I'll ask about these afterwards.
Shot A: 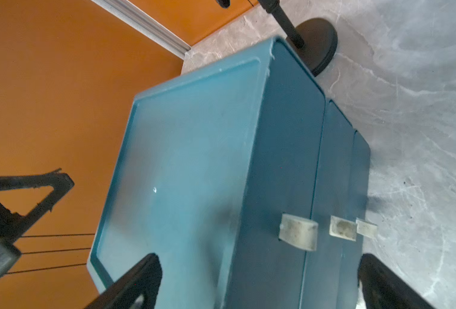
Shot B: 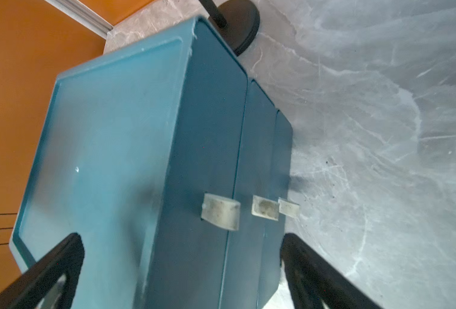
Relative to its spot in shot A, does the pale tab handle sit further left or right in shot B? left
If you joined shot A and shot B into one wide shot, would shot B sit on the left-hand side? no
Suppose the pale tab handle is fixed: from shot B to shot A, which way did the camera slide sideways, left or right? left
